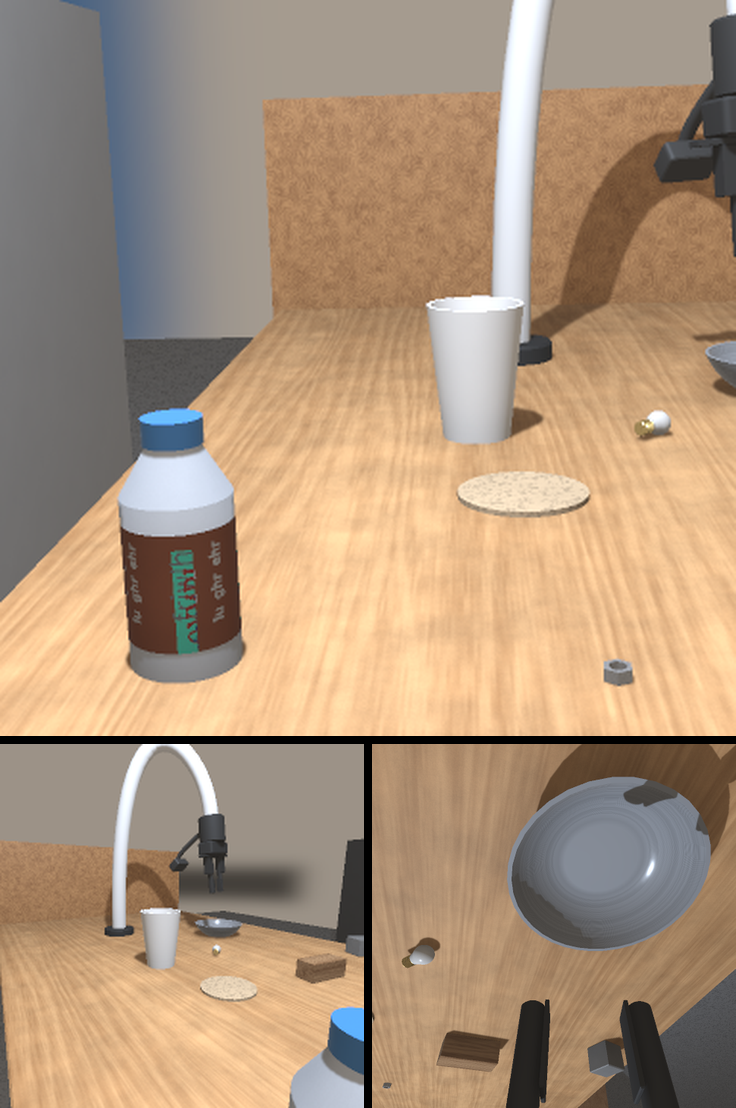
camera to the spot at pixel (x=426, y=1053) distance pls 18.5 inches
depth of the nut at (x=387, y=1085) relative to the bulb at (x=419, y=956), how much more 10.9 inches
Which one is more in the foreground, the spot at pixel (x=389, y=971) or the bowl at (x=609, y=864)? The bowl at (x=609, y=864)
